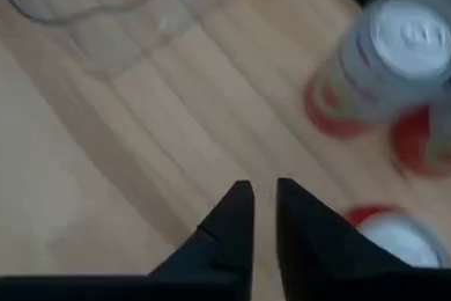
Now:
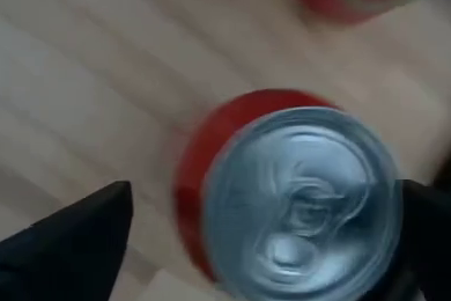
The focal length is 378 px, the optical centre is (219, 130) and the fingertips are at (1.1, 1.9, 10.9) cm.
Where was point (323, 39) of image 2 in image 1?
[413, 185]
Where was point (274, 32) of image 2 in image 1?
[376, 174]
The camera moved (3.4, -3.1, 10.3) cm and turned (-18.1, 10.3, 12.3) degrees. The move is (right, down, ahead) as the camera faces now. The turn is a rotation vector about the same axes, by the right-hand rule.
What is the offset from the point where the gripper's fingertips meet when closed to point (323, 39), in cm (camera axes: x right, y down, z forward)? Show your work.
Match in image 1: (413, 185)
Lens distortion: small
With the camera's turn undone = (413, 185) rotated by (18.1, -10.3, -12.3) degrees = (331, 32)
Disparity in x = 331 − 323 = 8 px, too small to triangulate
Estimated depth ≈ 22.7 cm
Right of the camera = (x − centre x) × depth / focal length = (323 − 219) × 22.7 / 378 = 6.2 cm
Down from the camera = (y − centre y) × depth / focal length = (39 − 130) × 22.7 / 378 = -5.5 cm
From the fingertips = (right, down, depth) − fingertips = (6.2, -5.5, 22.7) − (1.1, 1.9, 10.9) = (5.1, -7.4, 11.8) cm
Between the fingers? no
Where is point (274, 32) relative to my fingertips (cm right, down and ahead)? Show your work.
Match in image 1: (376, 174)
Lens distortion: small
With the camera's turn undone = (376, 174) rotated by (18.1, -10.3, -12.3) degrees = (297, 28)
Disparity in x = 297 − 274 = 23 px
Pixels from centre = 297 − 219 = 78 px
Depth = (focal length × move right − pixels from centre × move ahead) / disparity = (378 × 3.4 − 78 × 10.3) / 23 = (1285.2 − 803.4) / 23 = 481.8 / 23 = 20.9 cm
Right of the camera = (x − centre x) × depth / focal length = (274 − 219) × 20.9 / 378 = 3.0 cm
Down from the camera = (y − centre y) × depth / focal length = (32 − 130) × 20.9 / 378 = -5.4 cm
From the fingertips = (right, down, depth) − fingertips = (3.0, -5.4, 20.9) − (1.1, 1.9, 10.9) = (1.9, -7.3, 10.0) cm
Between the fingers? no
